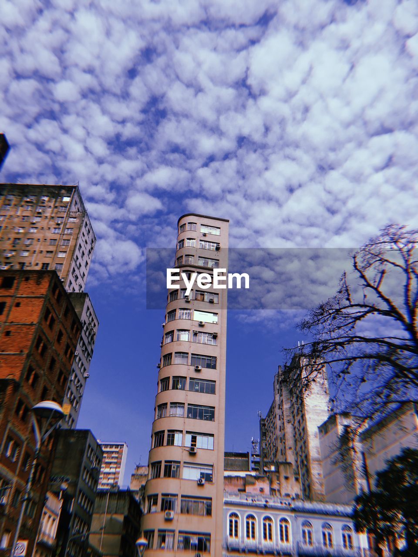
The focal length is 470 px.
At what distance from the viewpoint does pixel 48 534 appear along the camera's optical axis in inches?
1601

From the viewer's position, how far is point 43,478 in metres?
41.2

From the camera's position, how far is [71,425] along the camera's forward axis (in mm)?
73312

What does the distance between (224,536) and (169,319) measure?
23101 mm

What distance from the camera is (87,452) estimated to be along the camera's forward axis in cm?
4891

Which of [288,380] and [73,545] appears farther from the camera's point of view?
[73,545]

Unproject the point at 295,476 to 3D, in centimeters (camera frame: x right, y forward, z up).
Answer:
(1417, 7719, -3244)

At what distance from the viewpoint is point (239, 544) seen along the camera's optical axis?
43.8 m

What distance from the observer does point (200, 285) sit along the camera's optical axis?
187 ft

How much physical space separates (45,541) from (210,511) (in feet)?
47.5

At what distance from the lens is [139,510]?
7206 centimetres

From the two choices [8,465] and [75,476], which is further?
[75,476]

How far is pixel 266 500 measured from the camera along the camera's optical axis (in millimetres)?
47844

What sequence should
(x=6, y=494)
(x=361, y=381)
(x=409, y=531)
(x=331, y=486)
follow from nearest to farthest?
(x=361, y=381), (x=409, y=531), (x=6, y=494), (x=331, y=486)

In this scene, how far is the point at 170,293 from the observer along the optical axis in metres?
57.2

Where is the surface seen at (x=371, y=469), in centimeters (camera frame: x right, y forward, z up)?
(2073, 6019, -2440)

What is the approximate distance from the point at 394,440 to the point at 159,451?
28.1 meters

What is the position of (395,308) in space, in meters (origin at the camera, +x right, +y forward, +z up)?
(4.16, 10.53, -0.67)

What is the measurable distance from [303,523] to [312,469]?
28.8 metres

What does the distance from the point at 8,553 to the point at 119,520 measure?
105ft

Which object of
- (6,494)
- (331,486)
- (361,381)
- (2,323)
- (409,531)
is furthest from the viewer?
(331,486)

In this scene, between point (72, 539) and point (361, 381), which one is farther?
point (72, 539)

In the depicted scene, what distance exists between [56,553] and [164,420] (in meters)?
14.6
